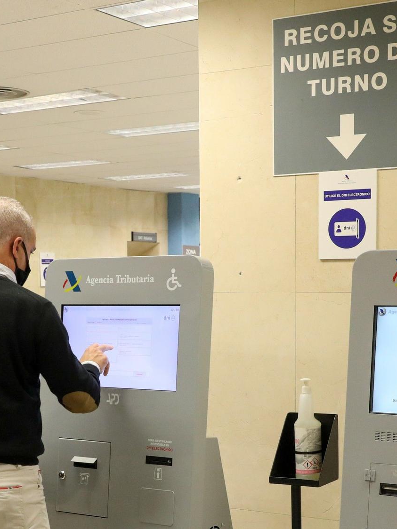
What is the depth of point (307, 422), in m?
2.873
